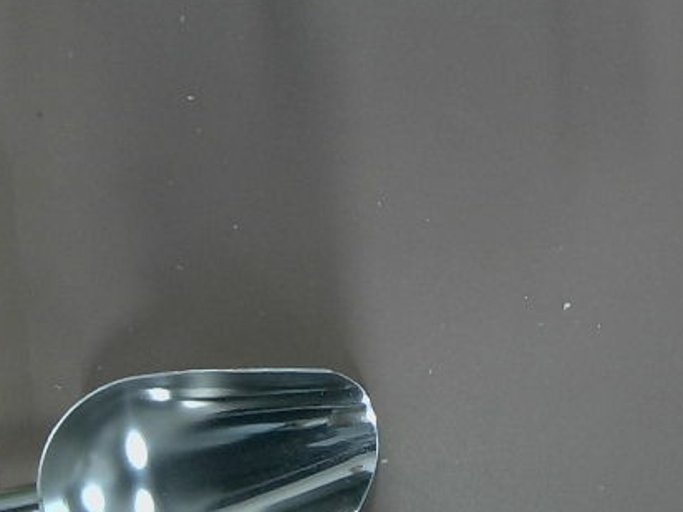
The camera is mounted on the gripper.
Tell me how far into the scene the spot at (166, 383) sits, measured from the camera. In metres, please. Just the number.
0.341
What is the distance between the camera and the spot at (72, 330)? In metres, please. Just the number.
0.383
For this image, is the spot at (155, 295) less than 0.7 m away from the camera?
yes
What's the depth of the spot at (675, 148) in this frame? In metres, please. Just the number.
0.334
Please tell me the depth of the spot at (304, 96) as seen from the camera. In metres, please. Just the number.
0.359
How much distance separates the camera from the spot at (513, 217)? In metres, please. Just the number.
0.347
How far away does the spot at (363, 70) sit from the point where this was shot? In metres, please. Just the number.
0.354
